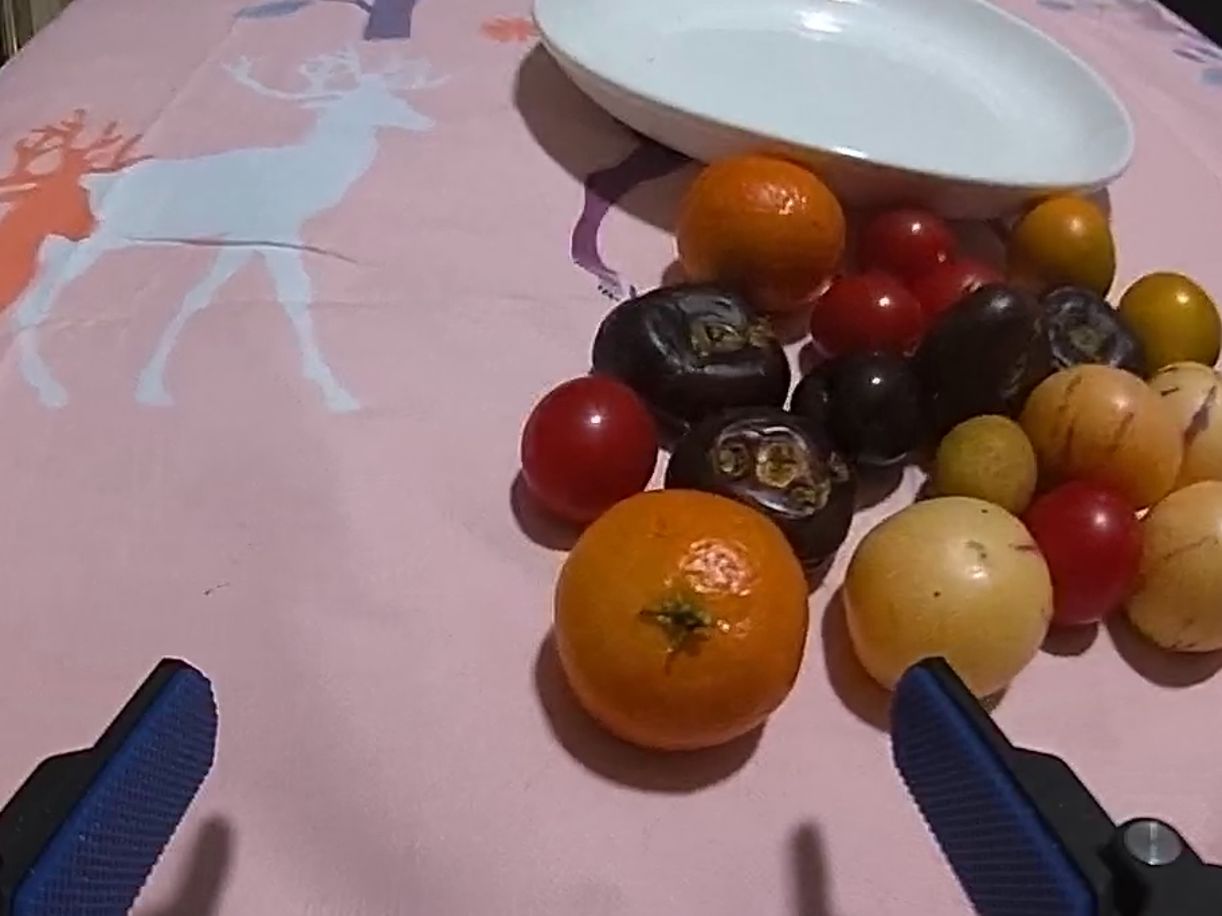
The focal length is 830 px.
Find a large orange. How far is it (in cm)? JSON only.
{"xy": [678, 594], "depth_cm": 12.7}
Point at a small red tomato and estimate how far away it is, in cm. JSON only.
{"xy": [588, 447], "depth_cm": 16.8}
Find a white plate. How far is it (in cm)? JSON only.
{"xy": [886, 78], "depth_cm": 32.8}
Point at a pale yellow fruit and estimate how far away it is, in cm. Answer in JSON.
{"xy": [947, 582], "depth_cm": 13.6}
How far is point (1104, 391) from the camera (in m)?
0.15
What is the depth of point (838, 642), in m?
0.16
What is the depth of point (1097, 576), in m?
0.15
